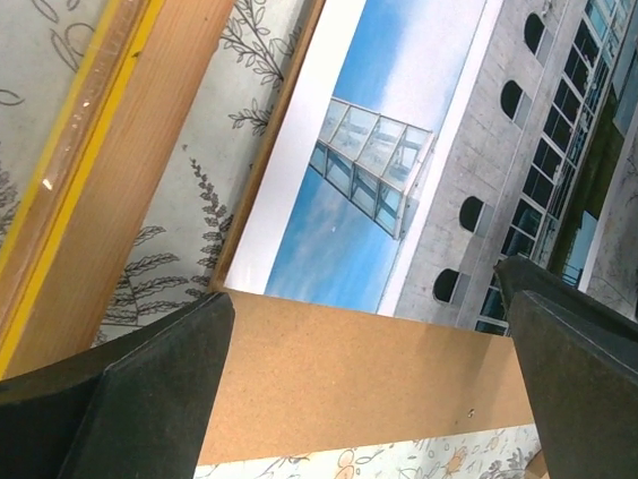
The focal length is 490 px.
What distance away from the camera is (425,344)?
0.232m

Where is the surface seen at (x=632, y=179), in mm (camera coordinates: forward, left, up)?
(375, -262, 50)

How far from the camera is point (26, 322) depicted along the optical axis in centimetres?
11.1

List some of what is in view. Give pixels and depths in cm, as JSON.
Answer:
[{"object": "board", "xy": [350, 376], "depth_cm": 20.4}]

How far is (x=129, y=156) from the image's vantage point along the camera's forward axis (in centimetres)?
11.4

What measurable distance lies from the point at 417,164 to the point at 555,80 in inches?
4.68

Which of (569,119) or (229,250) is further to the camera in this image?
(569,119)

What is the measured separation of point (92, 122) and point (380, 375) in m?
0.154

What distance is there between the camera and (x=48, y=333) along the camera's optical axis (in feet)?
0.374

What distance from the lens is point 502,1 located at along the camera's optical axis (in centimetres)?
20.7

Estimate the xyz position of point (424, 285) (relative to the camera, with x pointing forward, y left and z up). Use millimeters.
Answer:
(221, -49, -21)

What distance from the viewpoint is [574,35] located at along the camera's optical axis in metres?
0.255

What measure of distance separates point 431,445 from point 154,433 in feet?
0.679

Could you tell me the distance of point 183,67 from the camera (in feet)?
0.381

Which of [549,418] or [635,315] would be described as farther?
[635,315]

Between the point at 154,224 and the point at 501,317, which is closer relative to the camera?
the point at 154,224

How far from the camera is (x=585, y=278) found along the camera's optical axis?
35.5 cm

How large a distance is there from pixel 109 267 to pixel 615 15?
32.1 cm
